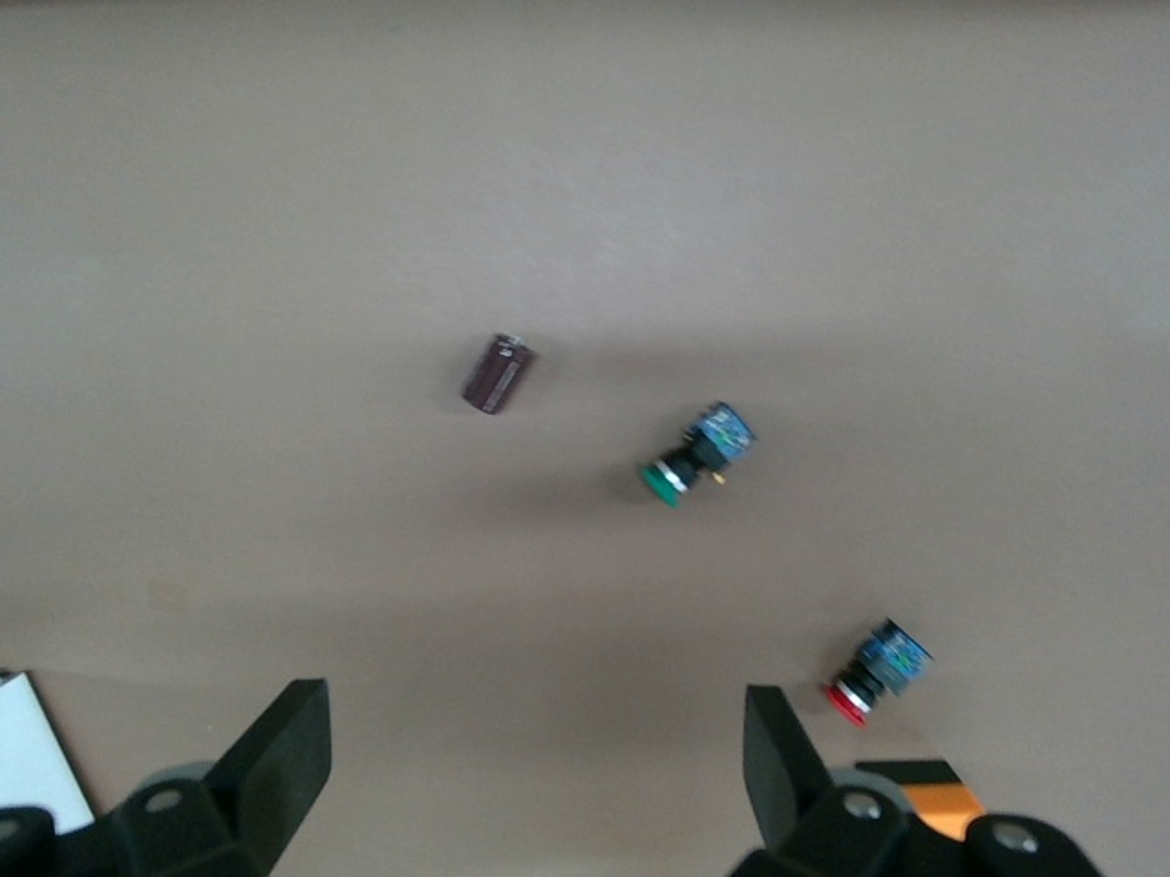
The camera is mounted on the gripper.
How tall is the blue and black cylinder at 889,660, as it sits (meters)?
0.028
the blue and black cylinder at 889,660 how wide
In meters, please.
0.040
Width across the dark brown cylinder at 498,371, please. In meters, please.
0.031
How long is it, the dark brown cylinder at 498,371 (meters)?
0.056
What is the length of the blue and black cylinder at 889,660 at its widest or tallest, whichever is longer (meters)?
0.078
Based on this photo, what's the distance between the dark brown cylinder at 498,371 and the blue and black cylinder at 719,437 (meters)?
0.159
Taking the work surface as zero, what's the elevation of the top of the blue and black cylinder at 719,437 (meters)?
0.028
